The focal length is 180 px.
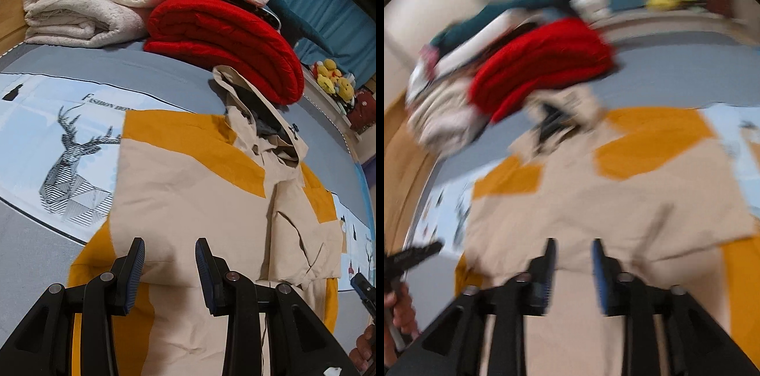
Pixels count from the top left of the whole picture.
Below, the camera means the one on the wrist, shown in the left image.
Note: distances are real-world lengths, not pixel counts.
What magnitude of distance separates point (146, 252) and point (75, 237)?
9.8 cm

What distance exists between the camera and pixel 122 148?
9.71 inches

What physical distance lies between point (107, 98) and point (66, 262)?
31.6 cm

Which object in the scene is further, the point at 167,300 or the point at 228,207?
the point at 228,207

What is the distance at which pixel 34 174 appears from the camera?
0.200 m

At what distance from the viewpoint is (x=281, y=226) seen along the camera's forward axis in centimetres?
26.3

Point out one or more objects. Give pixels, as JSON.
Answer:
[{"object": "folded cream blanket", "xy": [79, 26]}, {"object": "folded red quilt", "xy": [229, 43]}]

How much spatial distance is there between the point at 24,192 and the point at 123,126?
0.631 feet

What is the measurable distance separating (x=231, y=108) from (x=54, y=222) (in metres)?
0.389

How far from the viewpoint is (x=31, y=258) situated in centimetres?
15.3

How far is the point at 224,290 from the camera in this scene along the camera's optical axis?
7.3 cm

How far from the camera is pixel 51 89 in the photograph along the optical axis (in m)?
0.276

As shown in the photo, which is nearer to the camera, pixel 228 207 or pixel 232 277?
pixel 232 277

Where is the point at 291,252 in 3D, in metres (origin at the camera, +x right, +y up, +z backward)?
(0.177, -0.104, -0.248)

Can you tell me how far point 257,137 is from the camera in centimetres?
37.8

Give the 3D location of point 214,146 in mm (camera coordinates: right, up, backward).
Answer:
(44, 69, -291)

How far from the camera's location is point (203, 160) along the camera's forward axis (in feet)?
0.910
